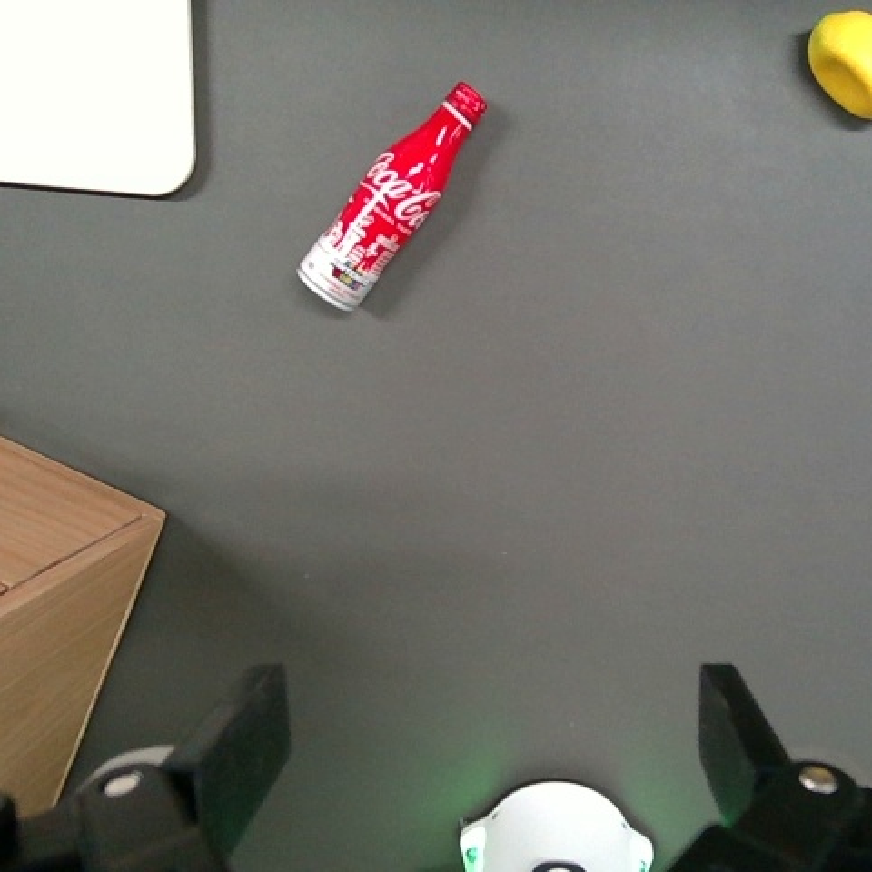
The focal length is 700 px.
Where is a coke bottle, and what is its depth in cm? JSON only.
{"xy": [391, 198], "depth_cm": 49.8}
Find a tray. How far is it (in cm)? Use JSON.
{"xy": [60, 91], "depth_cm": 53.4}
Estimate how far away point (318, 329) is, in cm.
57.3
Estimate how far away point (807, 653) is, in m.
0.634
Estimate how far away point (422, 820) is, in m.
0.681
